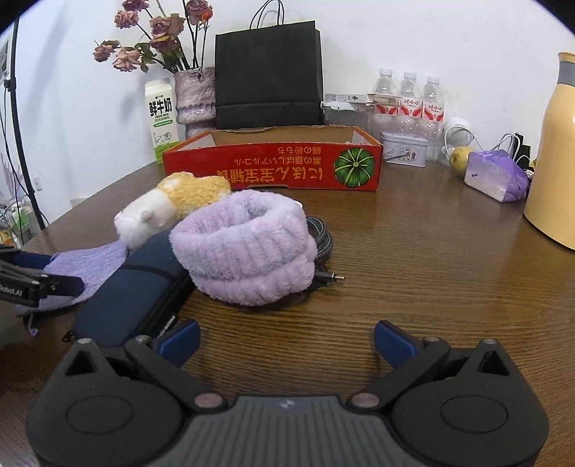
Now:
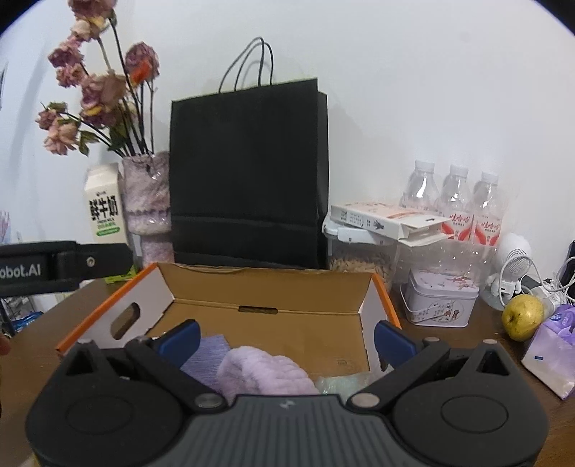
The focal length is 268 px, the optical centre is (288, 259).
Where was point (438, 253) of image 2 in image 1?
[400, 124]
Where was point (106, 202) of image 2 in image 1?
[163, 102]
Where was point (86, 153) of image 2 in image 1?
[146, 71]
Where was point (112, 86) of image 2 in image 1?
[177, 23]
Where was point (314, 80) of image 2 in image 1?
[313, 21]
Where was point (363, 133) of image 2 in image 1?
[344, 54]
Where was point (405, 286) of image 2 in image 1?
hidden
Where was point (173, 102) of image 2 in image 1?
[217, 35]
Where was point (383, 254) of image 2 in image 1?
[360, 118]
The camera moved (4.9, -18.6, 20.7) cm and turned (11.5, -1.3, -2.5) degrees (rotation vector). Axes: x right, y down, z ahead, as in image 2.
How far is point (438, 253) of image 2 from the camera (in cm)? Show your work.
In image 1: (400, 124)
Lens distortion: too large to triangulate
Depth ≈ 38.3 cm
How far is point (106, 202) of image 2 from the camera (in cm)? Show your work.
In image 1: (163, 102)
Lens distortion: too large to triangulate
Depth ≈ 40.4 cm
